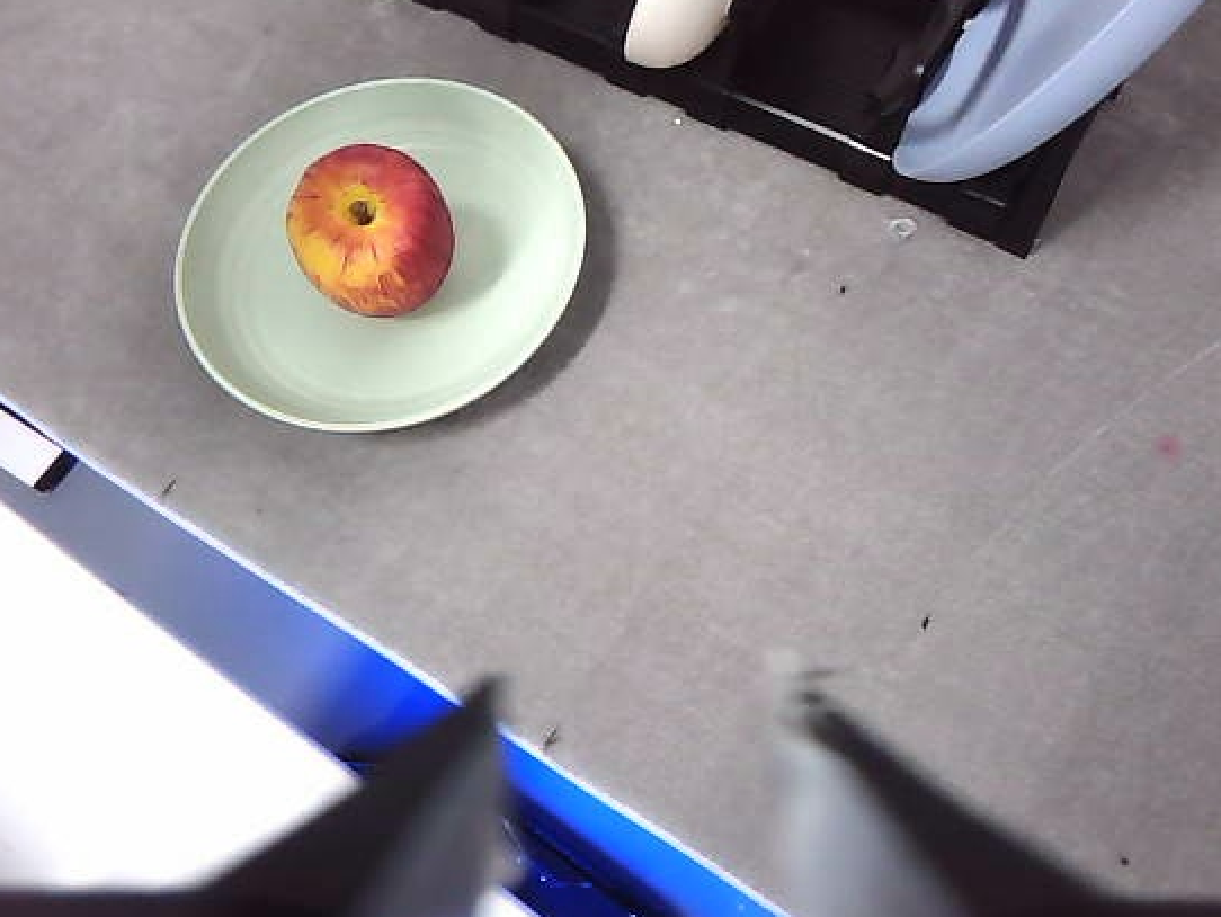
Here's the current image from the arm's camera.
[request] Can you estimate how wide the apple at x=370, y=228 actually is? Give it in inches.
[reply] 2.7
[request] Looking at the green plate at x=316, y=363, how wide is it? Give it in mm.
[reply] 194
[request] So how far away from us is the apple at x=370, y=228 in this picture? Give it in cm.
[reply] 44.0
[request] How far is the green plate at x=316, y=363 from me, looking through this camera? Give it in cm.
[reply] 48.6
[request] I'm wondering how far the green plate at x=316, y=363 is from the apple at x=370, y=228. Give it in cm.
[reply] 7.9
